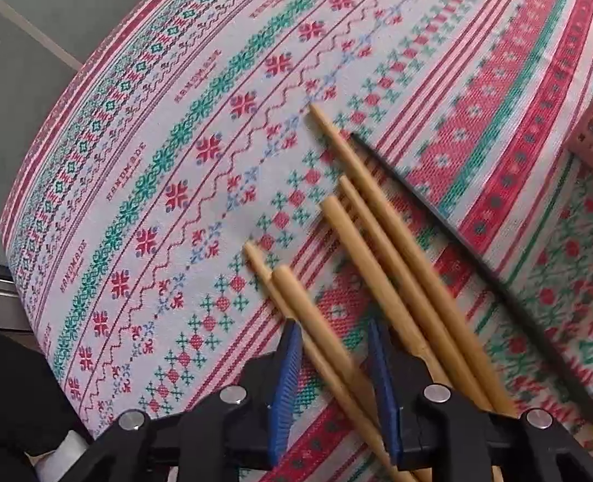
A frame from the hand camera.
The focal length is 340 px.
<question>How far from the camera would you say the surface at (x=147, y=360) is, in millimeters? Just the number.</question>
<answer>212</answer>
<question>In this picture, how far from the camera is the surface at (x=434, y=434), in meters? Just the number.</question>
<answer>0.06</answer>
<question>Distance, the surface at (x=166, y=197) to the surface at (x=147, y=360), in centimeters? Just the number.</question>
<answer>12</answer>
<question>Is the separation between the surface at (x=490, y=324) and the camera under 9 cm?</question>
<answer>No</answer>
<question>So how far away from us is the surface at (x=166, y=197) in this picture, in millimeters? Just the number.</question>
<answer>235</answer>
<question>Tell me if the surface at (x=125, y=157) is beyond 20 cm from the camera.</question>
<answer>Yes</answer>
